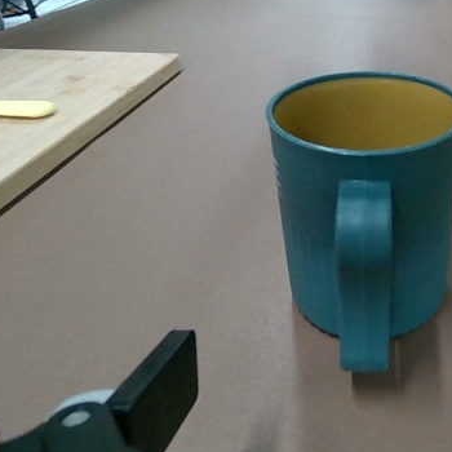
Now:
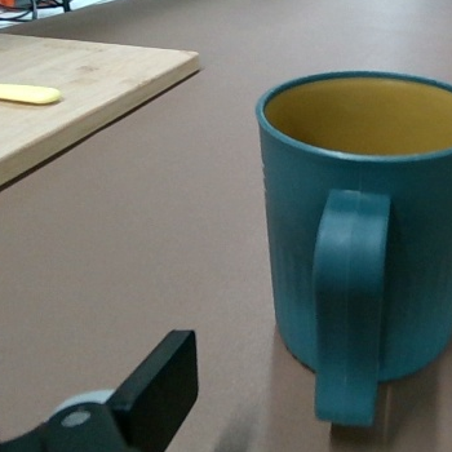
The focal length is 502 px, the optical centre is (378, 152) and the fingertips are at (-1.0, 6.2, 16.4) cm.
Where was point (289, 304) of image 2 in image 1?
[307, 280]
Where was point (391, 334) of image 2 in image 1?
[397, 298]
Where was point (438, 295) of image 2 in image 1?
[432, 262]
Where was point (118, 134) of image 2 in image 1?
[114, 141]
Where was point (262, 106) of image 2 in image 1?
[271, 111]
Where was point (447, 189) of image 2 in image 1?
[435, 172]
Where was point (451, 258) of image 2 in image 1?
[441, 231]
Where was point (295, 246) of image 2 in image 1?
[311, 230]
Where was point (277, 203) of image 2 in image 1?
[292, 195]
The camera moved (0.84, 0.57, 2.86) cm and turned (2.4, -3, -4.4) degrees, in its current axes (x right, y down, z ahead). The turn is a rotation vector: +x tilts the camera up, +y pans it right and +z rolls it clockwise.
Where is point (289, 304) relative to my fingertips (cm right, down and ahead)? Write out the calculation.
In image 1: (307, 280)
Lens distortion: small
Corrected for the turn = (307, 280) rotated by (-2.4, 3, 4.4) degrees = (323, 297)
Disparity in x = 323 − 289 = 34 px
Pixels from centre = 323 − 378 = -55 px
Depth = (focal length × move right − pixels from centre × move ahead) / disparity = (502 × 0.84 − (-55) × 2.86) / 34 = (421.68 − (-157.3)) / 34 = 578.98 / 34 = 17.0 cm
Right of the camera = (x − centre x) × depth / focal length = (289 − 378) × 17.0 / 502 = -3.0 cm
Down from the camera = (y − centre y) × depth / focal length = (304 − 152) × 17.0 / 502 = 5.1 cm
Offset = (right, down, depth) − fingertips = (-3.0, 5.1, 17.0) − (-1.0, 6.2, 16.4) = (-2.0, -1.1, 0.6) cm
Between the fingers? maybe
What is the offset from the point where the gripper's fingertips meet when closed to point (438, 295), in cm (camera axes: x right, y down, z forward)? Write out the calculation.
In image 1: (432, 262)
Lens distortion: small
Corrected for the turn = (432, 262) rotated by (-2.4, 3, 4.4) degrees = (450, 290)
Disparity in x = 450 − 438 = 12 px
Pixels from centre = 450 − 378 = 72 px
Depth = (focal length × move right − pixels from centre × move ahead) / disparity = (502 × 0.84 − 72 × 2.86) / 12 = (421.68 − 205.92) / 12 = 215.76 / 12 = 18.0 cm
Right of the camera = (x − centre x) × depth / focal length = (438 − 378) × 18.0 / 502 = 2.2 cm
Down from the camera = (y − centre y) × depth / focal length = (295 − 152) × 18.0 / 502 = 5.1 cm
Offset = (right, down, depth) − fingertips = (2.2, 5.1, 18.0) − (-1.0, 6.2, 16.4) = (3.2, -1.1, 1.6) cm
Between the fingers? no
